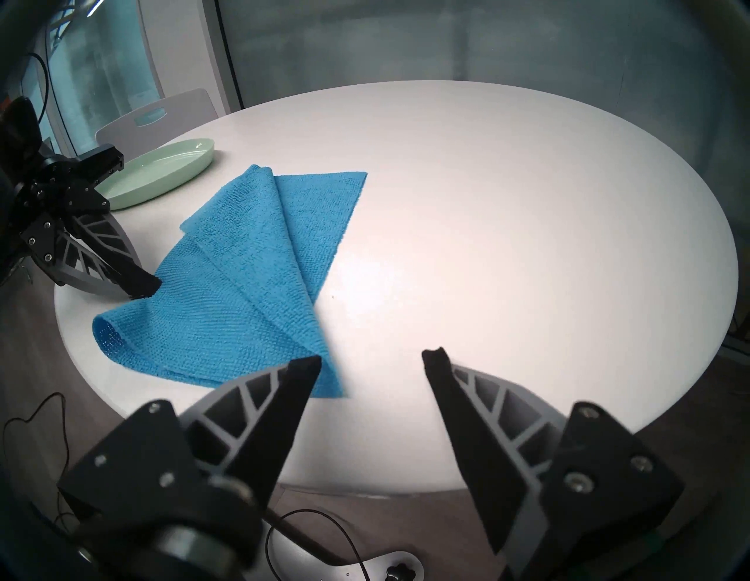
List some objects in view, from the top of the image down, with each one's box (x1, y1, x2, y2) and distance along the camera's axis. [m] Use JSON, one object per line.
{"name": "white chair", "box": [96, 88, 218, 162], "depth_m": 0.808}
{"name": "green plate", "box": [96, 139, 214, 211], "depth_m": 0.366}
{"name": "blue cloth", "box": [93, 165, 367, 397], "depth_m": 0.168}

